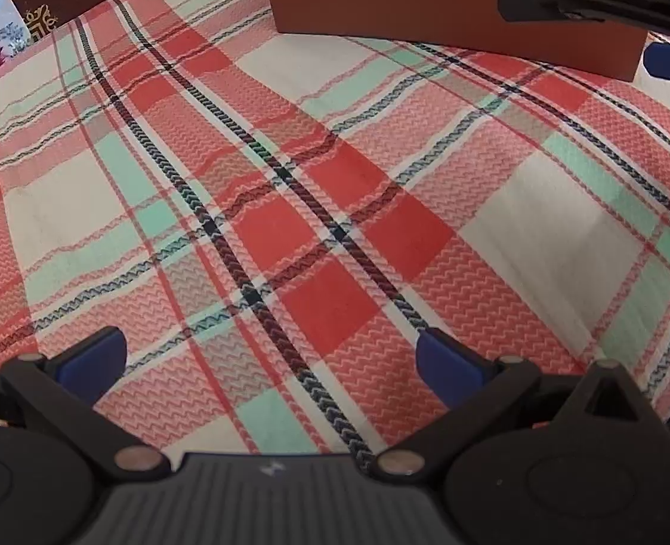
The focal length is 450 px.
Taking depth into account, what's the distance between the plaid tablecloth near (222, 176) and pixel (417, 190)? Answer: approximately 10.4 cm
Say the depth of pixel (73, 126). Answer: approximately 27.5 cm
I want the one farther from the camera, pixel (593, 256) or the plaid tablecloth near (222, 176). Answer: the plaid tablecloth near (222, 176)
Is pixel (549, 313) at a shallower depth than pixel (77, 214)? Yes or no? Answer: yes
